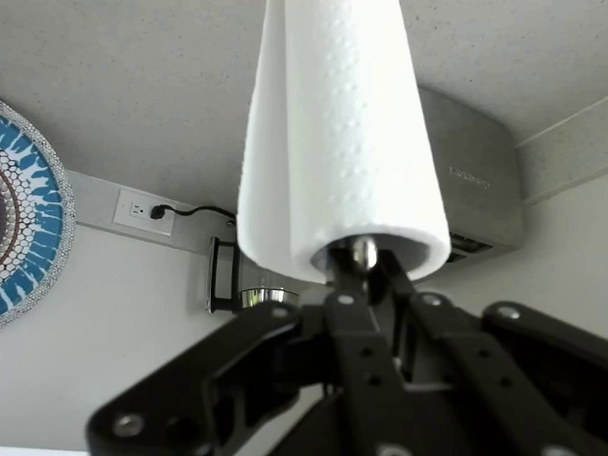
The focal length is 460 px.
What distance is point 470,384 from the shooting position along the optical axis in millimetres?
91

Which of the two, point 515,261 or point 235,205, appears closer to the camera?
point 515,261

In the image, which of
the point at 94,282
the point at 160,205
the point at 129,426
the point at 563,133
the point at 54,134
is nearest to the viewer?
the point at 129,426

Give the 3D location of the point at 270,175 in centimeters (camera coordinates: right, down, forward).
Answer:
(-1.4, -2.1, 18.8)

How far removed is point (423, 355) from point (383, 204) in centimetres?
5.6

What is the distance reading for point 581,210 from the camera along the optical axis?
2.260 feet

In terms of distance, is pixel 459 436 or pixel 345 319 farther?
pixel 345 319

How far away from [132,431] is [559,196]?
768 millimetres

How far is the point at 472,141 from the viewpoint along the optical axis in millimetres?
666

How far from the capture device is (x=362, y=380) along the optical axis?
0.294 feet

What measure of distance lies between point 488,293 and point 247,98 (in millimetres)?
496

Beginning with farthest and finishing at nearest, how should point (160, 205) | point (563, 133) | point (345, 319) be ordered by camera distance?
1. point (160, 205)
2. point (563, 133)
3. point (345, 319)

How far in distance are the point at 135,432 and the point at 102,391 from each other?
2.860ft

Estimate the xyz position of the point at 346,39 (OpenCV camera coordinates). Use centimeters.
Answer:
(1.7, -7.7, 19.2)

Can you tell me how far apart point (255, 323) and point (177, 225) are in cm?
91.8

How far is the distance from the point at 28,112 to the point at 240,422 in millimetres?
824

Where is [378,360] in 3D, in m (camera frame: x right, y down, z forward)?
(0.015, 0.027, 0.095)

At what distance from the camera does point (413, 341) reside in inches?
5.03

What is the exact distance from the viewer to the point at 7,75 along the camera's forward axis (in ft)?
2.21

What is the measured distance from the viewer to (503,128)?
28.45 inches

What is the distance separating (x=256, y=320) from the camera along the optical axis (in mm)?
115

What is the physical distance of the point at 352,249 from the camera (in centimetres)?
16.5

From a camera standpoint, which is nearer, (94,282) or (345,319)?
(345,319)
